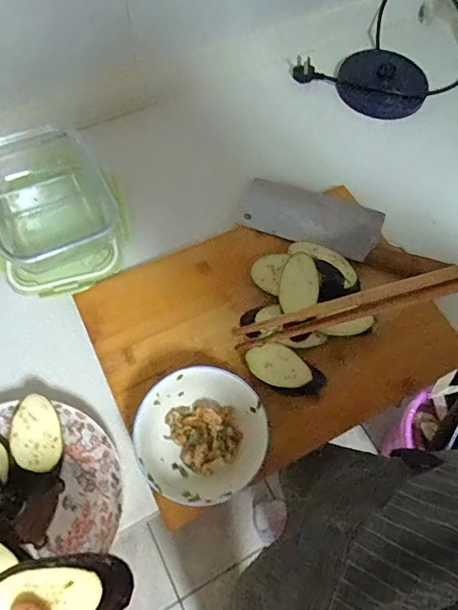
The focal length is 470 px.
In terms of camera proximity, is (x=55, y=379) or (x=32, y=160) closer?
(x=55, y=379)

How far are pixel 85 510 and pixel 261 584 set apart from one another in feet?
0.613

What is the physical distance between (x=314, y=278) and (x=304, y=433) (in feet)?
0.561

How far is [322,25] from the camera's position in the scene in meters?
0.752

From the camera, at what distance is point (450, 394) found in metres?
0.986

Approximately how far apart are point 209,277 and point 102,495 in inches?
10.61

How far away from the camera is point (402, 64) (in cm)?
72.8

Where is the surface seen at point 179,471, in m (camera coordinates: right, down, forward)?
(-0.049, 0.166, 0.474)

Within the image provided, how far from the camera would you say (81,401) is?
0.531 metres

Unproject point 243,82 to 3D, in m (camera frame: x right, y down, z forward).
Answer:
(0.024, -0.367, 0.751)

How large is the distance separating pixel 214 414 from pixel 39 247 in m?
0.324

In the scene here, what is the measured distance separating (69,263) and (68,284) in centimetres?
2.8

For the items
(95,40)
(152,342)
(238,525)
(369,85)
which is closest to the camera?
(152,342)

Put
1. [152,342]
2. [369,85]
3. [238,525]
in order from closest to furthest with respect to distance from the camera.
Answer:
[152,342]
[369,85]
[238,525]

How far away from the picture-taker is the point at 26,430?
0.475 metres

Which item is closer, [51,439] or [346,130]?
[51,439]

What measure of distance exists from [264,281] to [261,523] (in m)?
0.819

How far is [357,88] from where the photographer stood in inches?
28.43

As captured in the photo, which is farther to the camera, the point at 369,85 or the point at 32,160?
the point at 369,85

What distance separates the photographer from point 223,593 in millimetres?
1117

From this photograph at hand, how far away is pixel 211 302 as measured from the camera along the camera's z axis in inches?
22.41

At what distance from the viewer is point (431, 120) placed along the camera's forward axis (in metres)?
0.721

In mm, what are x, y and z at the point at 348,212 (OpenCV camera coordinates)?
(160, -125, 619)
